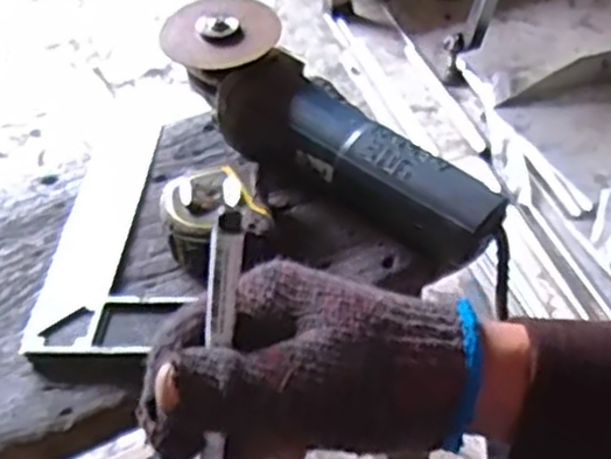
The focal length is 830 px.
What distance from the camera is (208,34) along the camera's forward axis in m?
0.623

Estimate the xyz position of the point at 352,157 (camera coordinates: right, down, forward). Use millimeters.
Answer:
(32, -50, 571)

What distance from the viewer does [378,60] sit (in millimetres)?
1393

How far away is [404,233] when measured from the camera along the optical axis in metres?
0.573

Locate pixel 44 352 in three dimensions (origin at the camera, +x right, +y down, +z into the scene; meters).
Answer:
(-0.159, 0.075, 0.521)

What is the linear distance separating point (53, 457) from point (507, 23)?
1206 millimetres

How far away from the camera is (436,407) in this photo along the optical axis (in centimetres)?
31.1

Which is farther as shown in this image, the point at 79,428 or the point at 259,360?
the point at 79,428

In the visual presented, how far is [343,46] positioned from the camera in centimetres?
146.2

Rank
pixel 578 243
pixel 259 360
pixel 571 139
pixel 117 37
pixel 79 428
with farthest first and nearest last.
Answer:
pixel 117 37 → pixel 571 139 → pixel 578 243 → pixel 79 428 → pixel 259 360

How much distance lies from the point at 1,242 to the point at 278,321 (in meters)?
0.356

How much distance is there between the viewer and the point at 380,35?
4.828 ft

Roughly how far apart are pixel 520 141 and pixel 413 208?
2.328ft

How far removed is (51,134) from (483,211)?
3.218 ft

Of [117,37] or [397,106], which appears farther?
[117,37]

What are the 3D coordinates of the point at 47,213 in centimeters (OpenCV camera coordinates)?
(-19.2, -1.2, 62.9)

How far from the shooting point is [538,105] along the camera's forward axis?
124.3 cm

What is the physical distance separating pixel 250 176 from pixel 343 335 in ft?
0.978

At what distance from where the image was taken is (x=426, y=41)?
1.424 meters

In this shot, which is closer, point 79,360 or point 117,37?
point 79,360

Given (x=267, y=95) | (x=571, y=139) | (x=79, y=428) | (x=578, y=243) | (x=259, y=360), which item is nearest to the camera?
(x=259, y=360)

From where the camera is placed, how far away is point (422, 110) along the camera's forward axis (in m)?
1.306

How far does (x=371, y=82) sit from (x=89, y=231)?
837mm
